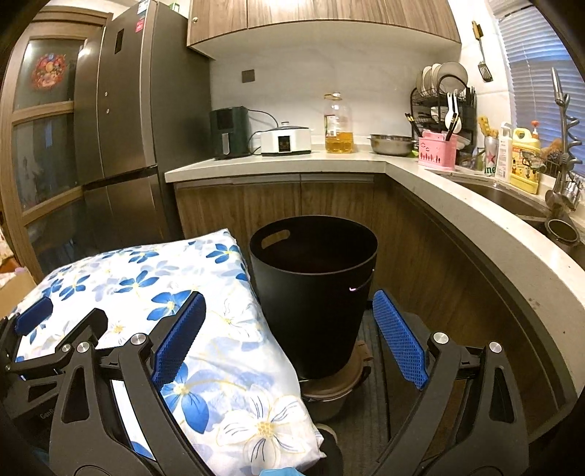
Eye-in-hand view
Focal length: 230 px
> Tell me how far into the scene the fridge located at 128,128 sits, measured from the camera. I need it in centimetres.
About 73.0 cm from the camera.
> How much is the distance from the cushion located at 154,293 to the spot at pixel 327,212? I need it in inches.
I'd say 28.5 in.
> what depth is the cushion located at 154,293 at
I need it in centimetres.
About 35.3 cm from the camera.
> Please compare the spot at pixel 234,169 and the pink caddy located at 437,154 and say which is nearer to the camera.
The nearer one is the pink caddy located at 437,154.
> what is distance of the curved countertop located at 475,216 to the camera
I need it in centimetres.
Around 23.9 cm.
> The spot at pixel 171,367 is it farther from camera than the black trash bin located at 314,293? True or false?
false
